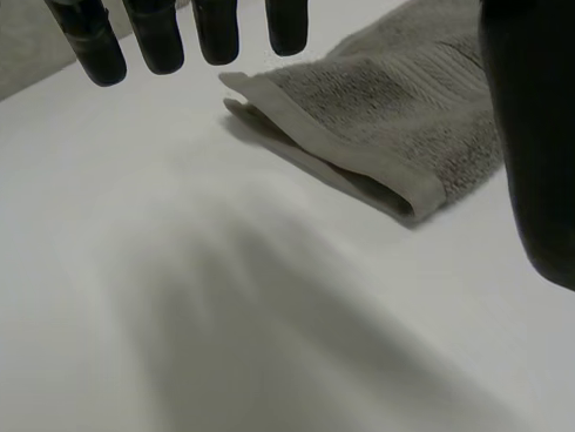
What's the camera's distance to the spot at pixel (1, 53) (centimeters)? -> 60 centimeters.
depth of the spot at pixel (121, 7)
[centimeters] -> 65 centimeters.
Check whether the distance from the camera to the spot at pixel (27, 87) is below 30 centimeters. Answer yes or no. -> No.
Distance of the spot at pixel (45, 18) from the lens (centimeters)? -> 61 centimeters.
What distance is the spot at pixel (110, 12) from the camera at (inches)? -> 25 inches.
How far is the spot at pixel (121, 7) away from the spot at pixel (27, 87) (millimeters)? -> 170 millimeters.
